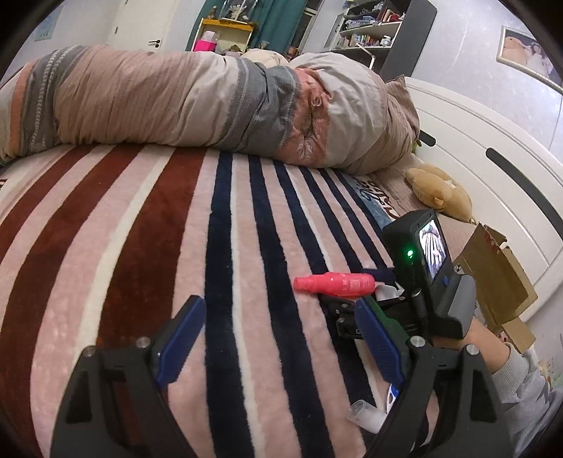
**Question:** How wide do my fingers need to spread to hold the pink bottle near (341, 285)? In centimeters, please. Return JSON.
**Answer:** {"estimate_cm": 2.9}

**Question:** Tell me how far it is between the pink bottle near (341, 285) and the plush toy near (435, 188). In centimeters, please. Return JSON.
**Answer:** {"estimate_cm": 45.7}

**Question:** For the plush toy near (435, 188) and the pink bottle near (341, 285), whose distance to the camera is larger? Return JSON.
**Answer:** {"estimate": "plush toy"}

